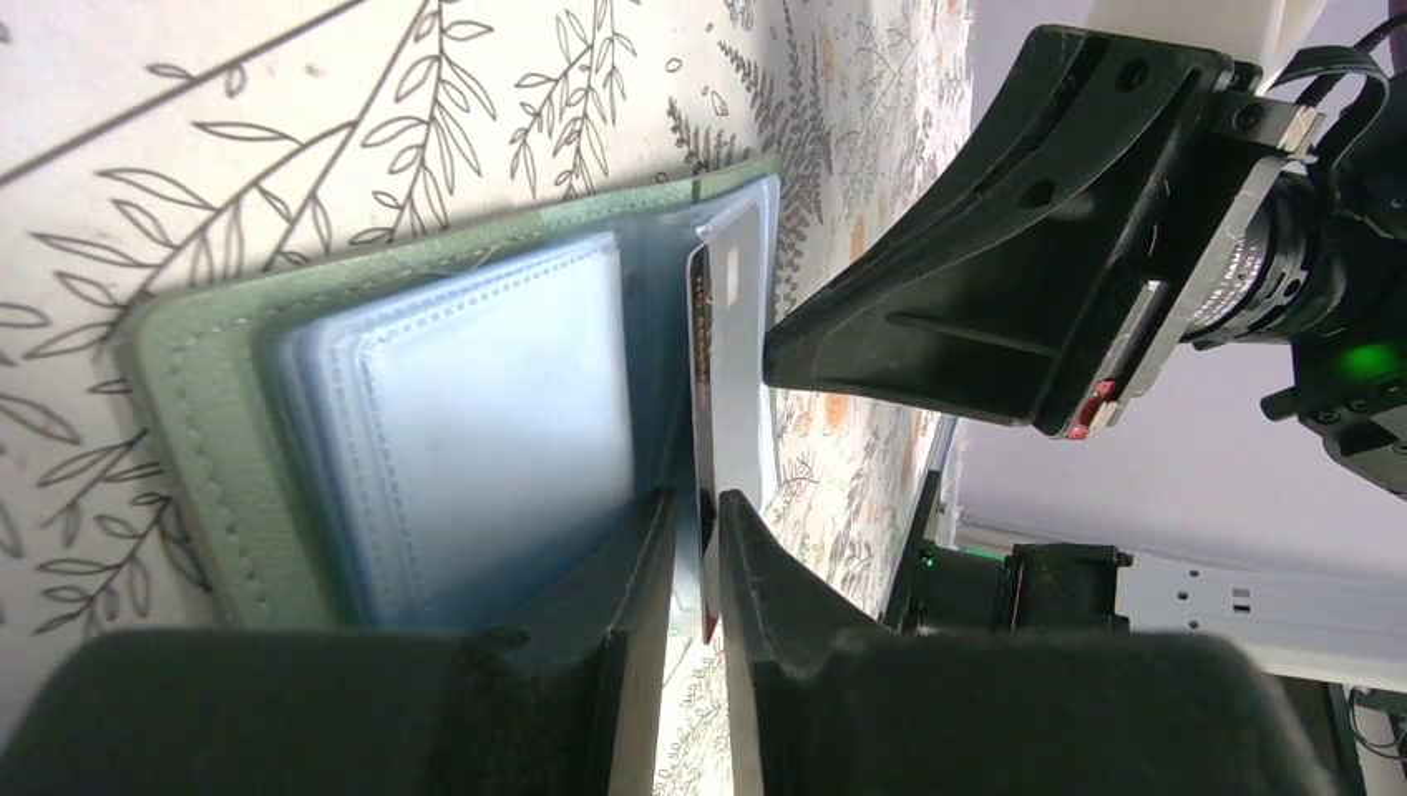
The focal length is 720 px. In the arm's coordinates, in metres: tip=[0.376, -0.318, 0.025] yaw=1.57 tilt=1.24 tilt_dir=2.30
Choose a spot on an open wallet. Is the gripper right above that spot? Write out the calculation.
Open wallet: at (216, 415)
Spot straight below the gripper: (696, 495)
Gap right in the image ≈ -0.086 m
Gap up in the image ≈ 0.033 m
Image right, in the arm's axes = (cos(yaw), sin(yaw)) = (cos(1.57), sin(1.57)) = (0.001, 1.000)
Image up, in the arm's axes = (-sin(yaw), cos(yaw)) = (-1.000, 0.001)
Move = gap right × image right + gap up × image up = -0.086 × (0.001, 1.000) + 0.033 × (-1.000, 0.001) = (-0.033, -0.086) m
New position = tip + move = (0.376, -0.318) + (-0.033, -0.086) = (0.343, -0.404) m
Distance to move = √((-0.033)² + (-0.086)²) = 0.092 m
Lined up (within 0.02 m)? 0.092 ≥ 0.02, so no
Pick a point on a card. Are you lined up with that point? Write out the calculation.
Card: at (730, 349)
Spot straight below the gripper: (696, 495)
Gap right in the image ≈ 0.017 m
Gap up in the image ≈ 0.029 m
Image right, in the arm's axes = (cos(yaw), sin(yaw)) = (cos(1.57), sin(1.57)) = (0.001, 1.000)
Image up, in the arm's axes = (-sin(yaw), cos(yaw)) = (-1.000, 0.001)
Move = gap right × image right + gap up × image up = 0.017 × (0.001, 1.000) + 0.029 × (-1.000, 0.001) = (-0.029, 0.017) m
New position = tip + move = (0.376, -0.318) + (-0.029, 0.017) = (0.347, -0.301) m
Distance to move = √((-0.029)² + 0.017²) = 0.034 m
Lined up (within 0.02 m)? 0.034 ≥ 0.02, so no
